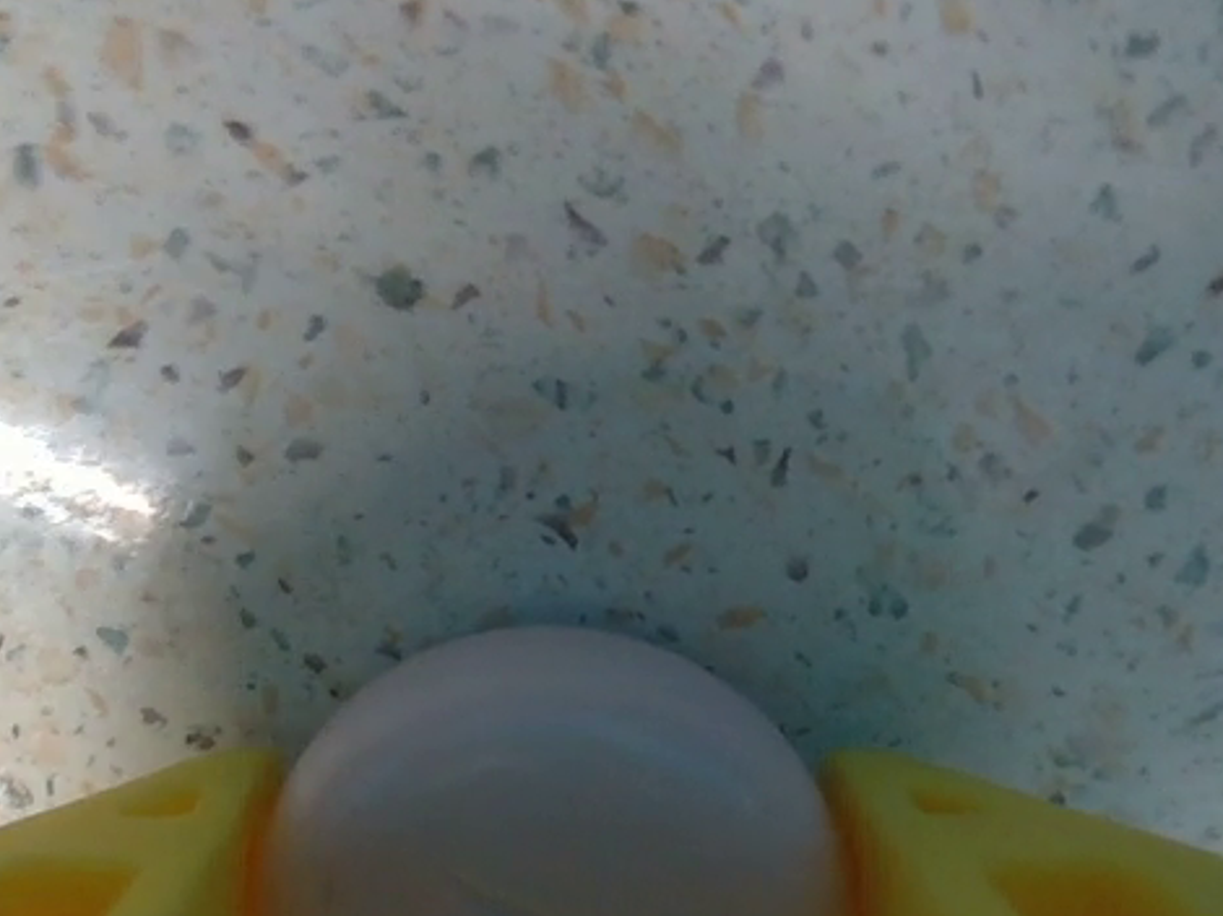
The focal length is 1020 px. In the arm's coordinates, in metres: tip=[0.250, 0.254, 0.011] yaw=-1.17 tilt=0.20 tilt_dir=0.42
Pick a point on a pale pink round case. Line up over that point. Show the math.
Pale pink round case: pixel (547, 831)
Spot straight below the gripper: (552, 802)
Offset right in the image: about -0.001 m
Offset up in the image: about 0.009 m (measured parallel to the ground, though from here the point appears below the landing spot)
Image right, in the arm's axes = (cos(yaw), sin(yaw)) = (cos(-1.17), sin(-1.17)) = (0.390, -0.921)
Image up, in the arm's axes = (-sin(yaw), cos(yaw)) = (0.921, 0.390)
Move = offset right * image right + offset up * image up = -0.001 * (0.390, -0.921) + 0.009 * (0.921, 0.390) = (0.008, 0.004) m
Goal = tip + move = (0.250, 0.254) + (0.008, 0.004) = (0.258, 0.258) m
Distance to move = sqrt(0.008^2 + 0.004^2) = 0.009 m
Lined up already (within 0.02 m)? 0.009 < 0.02, so yes
